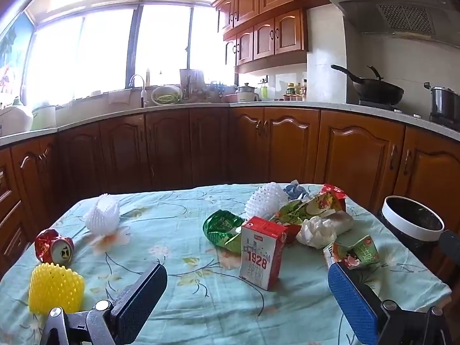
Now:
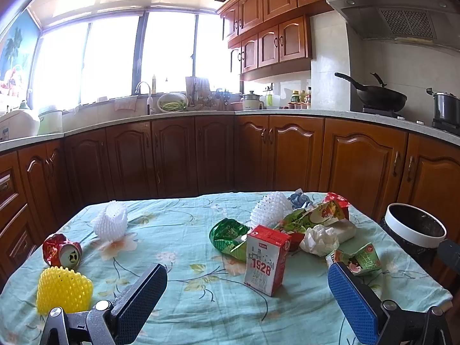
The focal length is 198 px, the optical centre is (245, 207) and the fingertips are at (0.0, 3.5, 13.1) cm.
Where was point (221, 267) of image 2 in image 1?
[216, 261]
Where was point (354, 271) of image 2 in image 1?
[353, 264]
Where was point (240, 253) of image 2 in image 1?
[235, 245]
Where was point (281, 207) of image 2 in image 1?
[276, 198]
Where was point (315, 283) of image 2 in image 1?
[312, 277]
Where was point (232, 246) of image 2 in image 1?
[226, 238]
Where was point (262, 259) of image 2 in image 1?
[257, 252]
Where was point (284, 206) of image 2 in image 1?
[280, 197]
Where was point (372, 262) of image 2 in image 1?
[371, 255]
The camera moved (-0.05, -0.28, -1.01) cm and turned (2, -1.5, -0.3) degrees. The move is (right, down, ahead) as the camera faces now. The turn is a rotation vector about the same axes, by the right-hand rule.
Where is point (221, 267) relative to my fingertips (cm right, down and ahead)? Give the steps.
In image 1: (216, 261)
Lens distortion: small
With the camera's turn undone = (216, 261) rotated by (-2, 1.5, 0.3) degrees = (221, 268)
Disparity in y = 268 - 267 = 1 px, too small to triangulate
Depth ≈ 29.5 cm
Right of the camera ≈ -3.6 cm
Down from the camera ≈ 9.4 cm
Offset = (right, down, depth) - fingertips = (-3.6, 9.4, 29.5) - (0.0, 3.5, 13.1) = (-3.6, 5.9, 16.4) cm
Is that point where the fingertips would close? no
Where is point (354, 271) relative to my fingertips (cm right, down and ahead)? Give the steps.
In image 1: (353, 264)
Lens distortion: too large to triangulate
Depth ≈ 23.4 cm
Right of the camera ≈ 15.1 cm
Down from the camera ≈ 9.0 cm
Offset = (right, down, depth) - fingertips = (15.1, 9.0, 23.4) - (0.0, 3.5, 13.1) = (15.1, 5.5, 10.3) cm
Is that point where the fingertips would close? no
